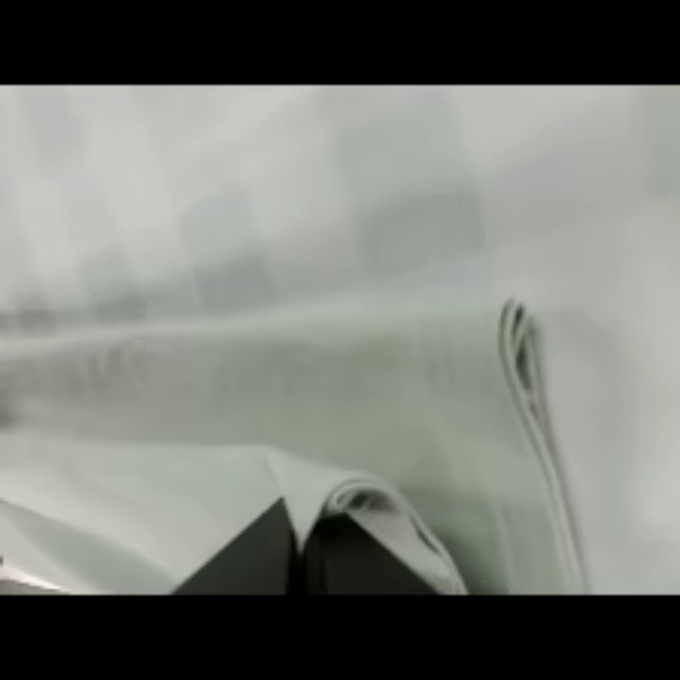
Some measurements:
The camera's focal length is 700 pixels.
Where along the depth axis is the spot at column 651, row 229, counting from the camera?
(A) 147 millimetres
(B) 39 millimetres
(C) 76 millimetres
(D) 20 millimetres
A
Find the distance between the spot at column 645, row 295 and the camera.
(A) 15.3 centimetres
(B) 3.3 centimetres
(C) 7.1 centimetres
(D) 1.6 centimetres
A
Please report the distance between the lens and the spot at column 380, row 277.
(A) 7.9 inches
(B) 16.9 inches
A
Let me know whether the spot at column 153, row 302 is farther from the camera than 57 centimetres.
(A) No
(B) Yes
A
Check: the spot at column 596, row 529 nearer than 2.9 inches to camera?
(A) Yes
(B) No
B
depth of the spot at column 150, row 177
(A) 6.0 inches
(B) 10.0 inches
B
